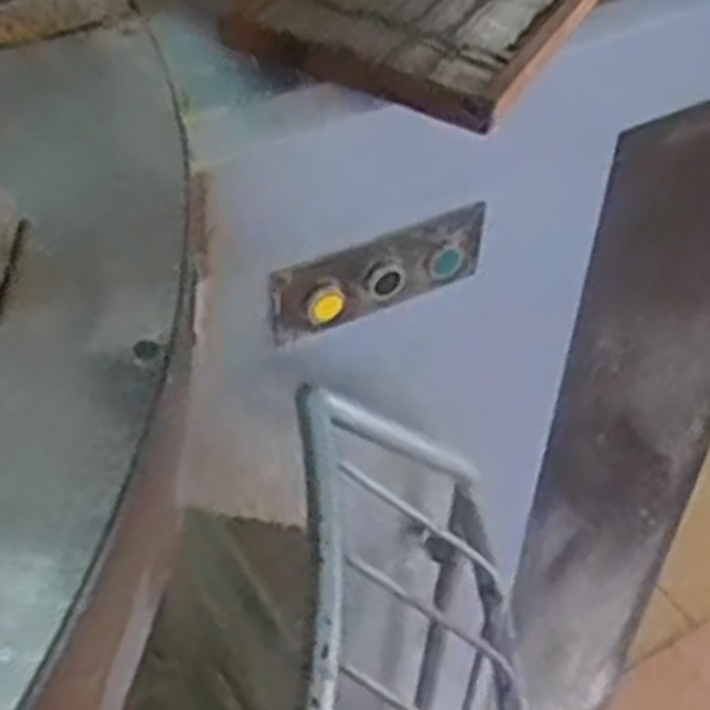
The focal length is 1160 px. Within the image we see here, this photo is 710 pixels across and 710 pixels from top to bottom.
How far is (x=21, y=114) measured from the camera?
1.966ft

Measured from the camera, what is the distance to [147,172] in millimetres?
563

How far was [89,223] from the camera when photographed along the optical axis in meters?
0.540

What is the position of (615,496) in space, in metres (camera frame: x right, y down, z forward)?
(0.276, 0.149, 1.245)

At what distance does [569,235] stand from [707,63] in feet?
0.581

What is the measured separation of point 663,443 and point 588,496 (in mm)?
94

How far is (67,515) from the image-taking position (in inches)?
16.89

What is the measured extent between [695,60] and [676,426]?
1.486 feet

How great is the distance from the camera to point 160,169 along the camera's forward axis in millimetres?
566

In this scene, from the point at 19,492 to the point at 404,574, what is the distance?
67.0cm

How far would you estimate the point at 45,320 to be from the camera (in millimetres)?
499

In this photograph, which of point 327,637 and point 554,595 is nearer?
point 327,637

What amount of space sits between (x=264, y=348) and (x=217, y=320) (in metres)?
0.055

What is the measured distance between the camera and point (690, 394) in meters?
1.168

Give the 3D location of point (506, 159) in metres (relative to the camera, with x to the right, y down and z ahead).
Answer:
(0.122, -0.158, 0.923)

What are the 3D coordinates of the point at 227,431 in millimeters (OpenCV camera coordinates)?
(-90, 53, 816)

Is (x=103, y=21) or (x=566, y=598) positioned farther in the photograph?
(x=566, y=598)

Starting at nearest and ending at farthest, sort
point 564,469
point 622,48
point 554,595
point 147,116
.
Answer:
point 147,116, point 622,48, point 564,469, point 554,595

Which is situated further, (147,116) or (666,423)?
(666,423)

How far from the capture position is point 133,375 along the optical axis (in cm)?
48.1

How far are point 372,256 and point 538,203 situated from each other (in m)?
0.234

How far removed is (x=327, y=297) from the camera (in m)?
0.752

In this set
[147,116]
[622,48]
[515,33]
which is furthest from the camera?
[622,48]
